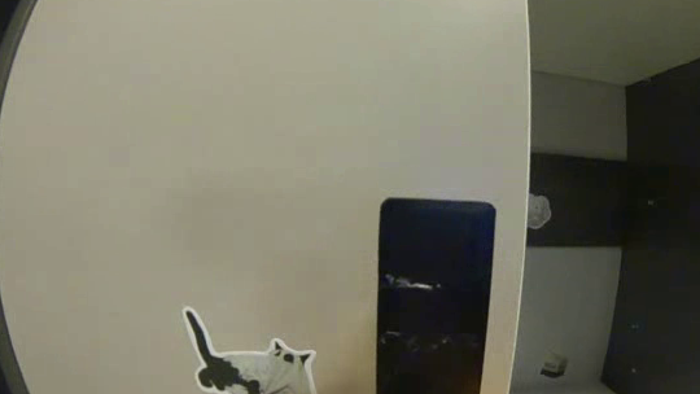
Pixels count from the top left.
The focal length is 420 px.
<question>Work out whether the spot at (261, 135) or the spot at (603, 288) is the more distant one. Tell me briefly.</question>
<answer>My answer is the spot at (603, 288).</answer>
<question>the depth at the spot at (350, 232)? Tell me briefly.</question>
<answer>14.2 centimetres, roughly.</answer>
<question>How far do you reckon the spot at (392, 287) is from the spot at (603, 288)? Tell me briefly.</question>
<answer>My estimate is 42.7 centimetres.</answer>
